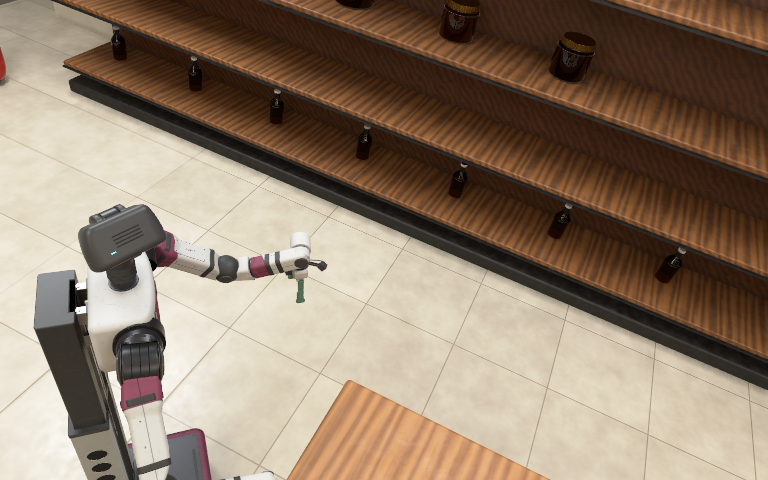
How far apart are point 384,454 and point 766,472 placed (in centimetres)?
231.4

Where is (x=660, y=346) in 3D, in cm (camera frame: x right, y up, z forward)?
(168.3, -64.8, 340.7)

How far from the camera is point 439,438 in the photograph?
6.072ft

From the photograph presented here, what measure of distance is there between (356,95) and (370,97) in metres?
0.088

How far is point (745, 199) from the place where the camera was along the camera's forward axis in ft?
10.499

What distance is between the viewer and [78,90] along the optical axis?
4.278 metres

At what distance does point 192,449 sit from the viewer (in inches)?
87.63

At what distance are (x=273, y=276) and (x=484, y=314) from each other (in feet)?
4.182

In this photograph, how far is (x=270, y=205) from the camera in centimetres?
374.9

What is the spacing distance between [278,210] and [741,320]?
2.930m

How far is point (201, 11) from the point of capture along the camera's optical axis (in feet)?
13.137

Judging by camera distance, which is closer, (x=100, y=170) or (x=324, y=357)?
(x=324, y=357)

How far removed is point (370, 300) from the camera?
3283mm

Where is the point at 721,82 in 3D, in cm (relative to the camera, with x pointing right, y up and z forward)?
(175.6, 81.9, 291.3)

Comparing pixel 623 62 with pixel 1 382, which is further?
pixel 623 62

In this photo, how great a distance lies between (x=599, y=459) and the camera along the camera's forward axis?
9.100ft

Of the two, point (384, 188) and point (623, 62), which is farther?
point (384, 188)

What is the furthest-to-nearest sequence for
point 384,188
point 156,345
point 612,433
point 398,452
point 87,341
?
point 384,188
point 612,433
point 398,452
point 87,341
point 156,345

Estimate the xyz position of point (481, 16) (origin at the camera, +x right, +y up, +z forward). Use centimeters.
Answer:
(56.1, 128.6, 322.2)

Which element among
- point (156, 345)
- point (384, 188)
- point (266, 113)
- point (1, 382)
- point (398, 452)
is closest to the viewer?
point (156, 345)

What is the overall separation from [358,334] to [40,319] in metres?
1.940

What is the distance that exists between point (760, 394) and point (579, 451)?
1317 mm

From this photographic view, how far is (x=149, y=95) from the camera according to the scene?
4.011m
